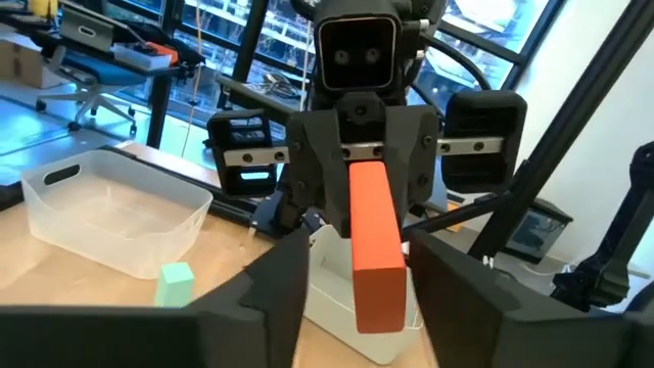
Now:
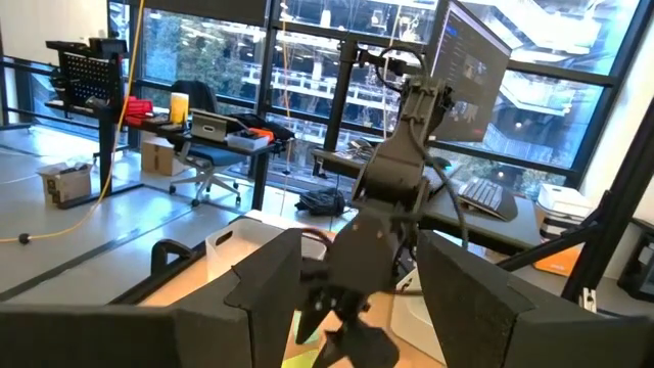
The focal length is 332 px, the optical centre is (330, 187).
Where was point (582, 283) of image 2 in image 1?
[485, 251]
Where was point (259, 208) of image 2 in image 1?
[156, 140]
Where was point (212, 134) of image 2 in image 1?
[91, 39]
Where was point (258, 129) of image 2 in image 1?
[158, 45]
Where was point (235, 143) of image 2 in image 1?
[125, 57]
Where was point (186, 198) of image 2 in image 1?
[61, 120]
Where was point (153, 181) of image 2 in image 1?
[12, 92]
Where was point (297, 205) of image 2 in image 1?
[205, 143]
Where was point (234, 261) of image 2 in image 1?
[82, 205]
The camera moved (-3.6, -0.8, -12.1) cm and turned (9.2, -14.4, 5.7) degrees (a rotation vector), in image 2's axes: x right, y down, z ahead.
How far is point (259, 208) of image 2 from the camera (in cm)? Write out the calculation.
Match in image 1: (156, 140)
Lens distortion: small
Without the rotation = (156, 140) rotated by (-9.2, 14.4, -5.7) degrees = (252, 207)
Parallax in x = 252 - 259 = -7 px, too small to triangulate
Depth by eye ≈ 251.3 cm
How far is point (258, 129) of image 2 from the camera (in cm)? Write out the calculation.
Match in image 1: (158, 45)
Lens distortion: small
Without the rotation = (158, 45) rotated by (-9.2, 14.4, -5.7) degrees = (250, 125)
Parallax in x = 250 - 258 = -8 px, too small to triangulate
Depth by eye ≈ 229.7 cm
